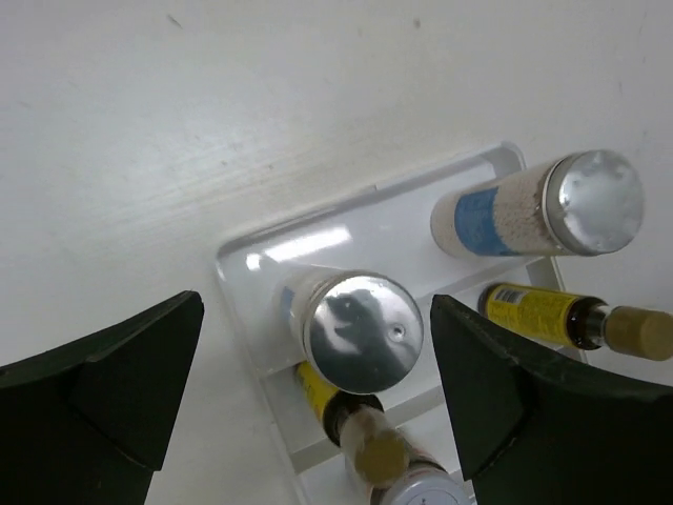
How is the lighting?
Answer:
Dim, with some glare
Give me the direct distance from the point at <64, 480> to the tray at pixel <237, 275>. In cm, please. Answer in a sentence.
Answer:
They're about 25.4 cm apart.
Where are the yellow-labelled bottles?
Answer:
The yellow-labelled bottles are in the white divided tray.
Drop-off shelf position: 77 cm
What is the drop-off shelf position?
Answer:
77 cm
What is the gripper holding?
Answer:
Nothing clearly held
